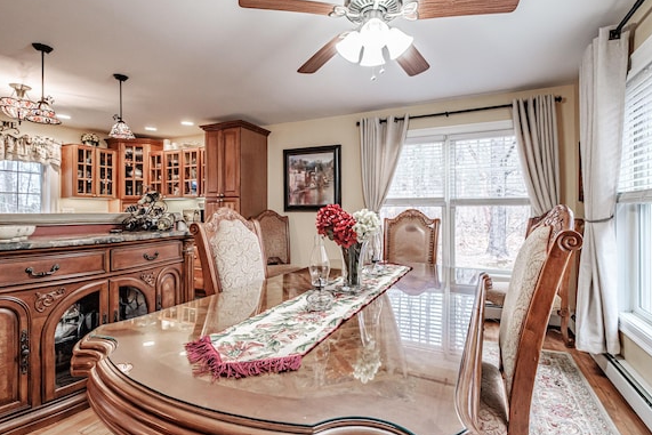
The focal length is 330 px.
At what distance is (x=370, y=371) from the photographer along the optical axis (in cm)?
74

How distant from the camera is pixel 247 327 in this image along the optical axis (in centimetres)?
102

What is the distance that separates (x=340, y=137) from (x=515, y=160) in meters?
2.00

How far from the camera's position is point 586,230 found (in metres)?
2.29

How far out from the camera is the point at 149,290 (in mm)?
2210

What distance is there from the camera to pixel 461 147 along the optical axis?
12.1 feet

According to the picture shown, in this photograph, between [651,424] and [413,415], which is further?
[651,424]

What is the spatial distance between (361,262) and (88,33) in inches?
95.9

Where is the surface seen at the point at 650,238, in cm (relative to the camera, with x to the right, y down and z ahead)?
(199, 13, 200)

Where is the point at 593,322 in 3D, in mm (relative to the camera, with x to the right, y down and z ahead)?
(1827, 718, 2226)

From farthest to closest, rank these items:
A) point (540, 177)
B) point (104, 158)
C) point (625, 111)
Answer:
point (104, 158), point (540, 177), point (625, 111)

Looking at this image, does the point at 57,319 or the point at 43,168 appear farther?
the point at 43,168

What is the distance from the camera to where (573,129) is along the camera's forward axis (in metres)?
3.15

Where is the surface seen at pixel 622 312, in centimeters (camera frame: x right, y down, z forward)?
(198, 63, 217)

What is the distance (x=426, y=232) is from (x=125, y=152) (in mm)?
4897

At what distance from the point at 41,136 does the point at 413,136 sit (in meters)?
4.97

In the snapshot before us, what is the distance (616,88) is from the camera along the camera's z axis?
2111 millimetres

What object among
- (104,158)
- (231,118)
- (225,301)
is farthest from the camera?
(104,158)

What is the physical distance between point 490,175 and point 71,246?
365cm

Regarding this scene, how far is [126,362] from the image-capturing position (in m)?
0.78

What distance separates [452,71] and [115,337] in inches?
120

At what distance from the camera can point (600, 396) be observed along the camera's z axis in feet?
6.56
